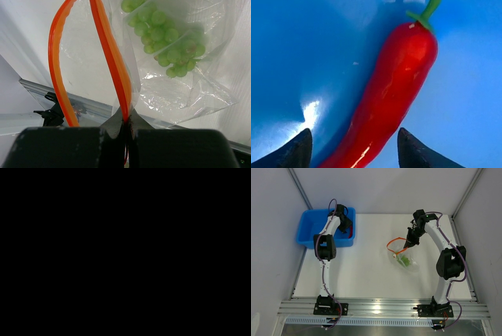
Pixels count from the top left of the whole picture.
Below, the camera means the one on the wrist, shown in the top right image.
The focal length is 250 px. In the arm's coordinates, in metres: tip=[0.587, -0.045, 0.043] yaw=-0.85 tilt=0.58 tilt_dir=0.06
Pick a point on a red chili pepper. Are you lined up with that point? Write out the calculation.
Red chili pepper: at (386, 95)
Going straight down, the gripper lands at: (341, 114)
Gap right in the image ≈ 0.022 m
Gap up in the image ≈ 0.019 m
Image right, in the arm's axes = (cos(yaw), sin(yaw)) = (cos(-0.85), sin(-0.85)) = (0.660, -0.751)
Image up, in the arm's axes = (-sin(yaw), cos(yaw)) = (0.751, 0.660)
Move = gap right × image right + gap up × image up = 0.022 × (0.660, -0.751) + 0.019 × (0.751, 0.660) = (0.029, -0.004) m
Target = tip + move = (0.587, -0.045) + (0.029, -0.004) = (0.616, -0.049) m
Length of the move = √(0.029² + (-0.004)²) = 0.029 m
Lined up (within 0.02 m)? 0.029 ≥ 0.02, so no
